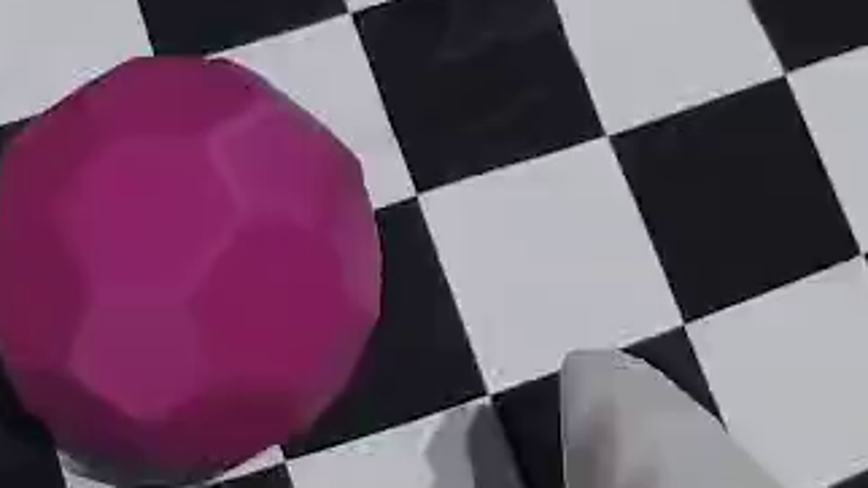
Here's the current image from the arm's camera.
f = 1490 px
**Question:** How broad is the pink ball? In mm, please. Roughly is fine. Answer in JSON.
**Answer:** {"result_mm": 32}

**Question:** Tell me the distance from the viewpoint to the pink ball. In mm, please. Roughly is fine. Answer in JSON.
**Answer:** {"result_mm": 106}

